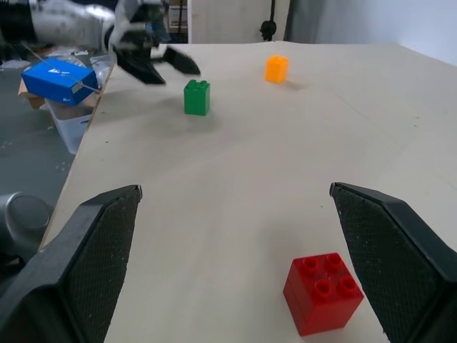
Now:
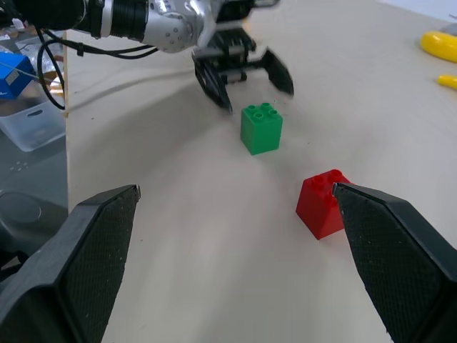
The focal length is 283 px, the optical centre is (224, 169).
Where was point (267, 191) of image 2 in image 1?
[258, 258]
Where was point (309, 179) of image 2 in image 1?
[301, 260]
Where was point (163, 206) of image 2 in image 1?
[140, 251]
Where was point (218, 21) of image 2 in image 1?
moved
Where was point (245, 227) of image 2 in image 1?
[219, 298]
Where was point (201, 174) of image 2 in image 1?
[192, 222]
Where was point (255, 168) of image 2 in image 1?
[254, 227]
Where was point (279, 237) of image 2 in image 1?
[255, 321]
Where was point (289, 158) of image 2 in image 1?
[295, 223]
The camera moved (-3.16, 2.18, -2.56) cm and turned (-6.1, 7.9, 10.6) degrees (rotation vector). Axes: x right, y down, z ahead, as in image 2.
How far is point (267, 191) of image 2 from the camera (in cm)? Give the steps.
Same point in image 1: (258, 258)
Lens distortion: small
Without the rotation = (258, 258) rotated by (6.1, -7.9, -10.6) degrees = (231, 221)
Parallax in x = 231 - 267 = -36 px
Pixels from centre = 231 - 224 = 7 px
Depth = (focal length × move right - pixels from centre × move ahead) / parallax = (283 × (-3.16) - 7 × (-2.56)) / (-36) = (-894.28 - (-17.92)) / (-36) = -876.36 / (-36) = 24.3 cm
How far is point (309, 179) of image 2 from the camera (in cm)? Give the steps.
Same point in image 1: (301, 260)
Lens distortion: small
Without the rotation = (301, 260) rotated by (6.1, -7.9, -10.6) degrees = (271, 214)
Parallax in x = 271 - 309 = -38 px
Pixels from centre = 271 - 224 = 47 px
Depth = (focal length × move right - pixels from centre × move ahead) / parallax = (283 × (-3.16) - 47 × (-2.56)) / (-38) = (-894.28 - (-120.32)) / (-38) = -773.96 / (-38) = 20.4 cm
